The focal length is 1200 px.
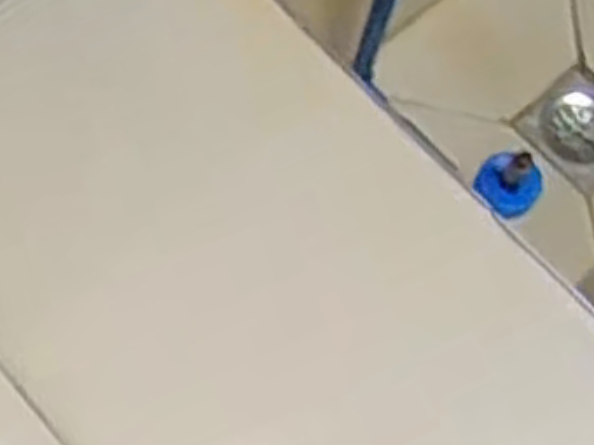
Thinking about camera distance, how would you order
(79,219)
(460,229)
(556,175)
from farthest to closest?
1. (556,175)
2. (79,219)
3. (460,229)

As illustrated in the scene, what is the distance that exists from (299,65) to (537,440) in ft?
0.935

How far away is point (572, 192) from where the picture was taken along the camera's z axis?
1.193 meters

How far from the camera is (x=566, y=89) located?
4.096ft

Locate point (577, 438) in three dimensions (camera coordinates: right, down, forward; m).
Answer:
(0.171, 0.133, 0.770)

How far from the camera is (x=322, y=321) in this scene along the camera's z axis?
848 millimetres

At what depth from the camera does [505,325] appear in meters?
0.784

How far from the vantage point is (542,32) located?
1268mm

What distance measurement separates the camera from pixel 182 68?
2.730 ft

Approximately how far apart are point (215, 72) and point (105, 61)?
0.261ft

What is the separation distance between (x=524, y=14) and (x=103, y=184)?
58.4 cm

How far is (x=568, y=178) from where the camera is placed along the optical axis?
4.036 feet

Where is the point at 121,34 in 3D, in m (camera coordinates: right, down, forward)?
(-0.123, -0.132, 0.830)

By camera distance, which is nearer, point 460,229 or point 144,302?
point 460,229

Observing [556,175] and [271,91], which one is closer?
[271,91]

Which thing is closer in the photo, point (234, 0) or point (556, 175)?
point (234, 0)

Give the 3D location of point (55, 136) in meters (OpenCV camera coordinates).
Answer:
(-0.173, -0.061, 0.849)

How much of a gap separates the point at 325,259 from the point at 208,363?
0.118 meters

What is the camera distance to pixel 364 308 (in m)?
0.835

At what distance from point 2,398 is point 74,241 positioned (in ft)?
0.632

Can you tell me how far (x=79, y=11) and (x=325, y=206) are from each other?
219 millimetres

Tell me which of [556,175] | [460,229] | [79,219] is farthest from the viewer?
[556,175]

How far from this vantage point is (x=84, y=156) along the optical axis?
0.853 m
